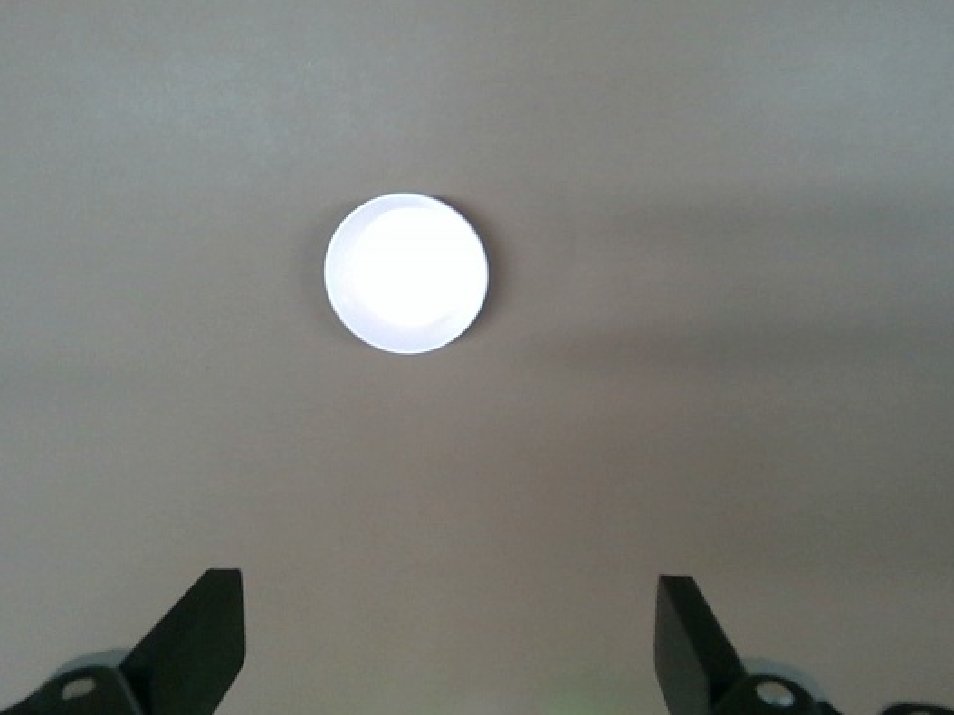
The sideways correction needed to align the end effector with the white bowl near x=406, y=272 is 0.061 m to the left.
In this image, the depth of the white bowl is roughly 0.553 m.
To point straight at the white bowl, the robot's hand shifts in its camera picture up.
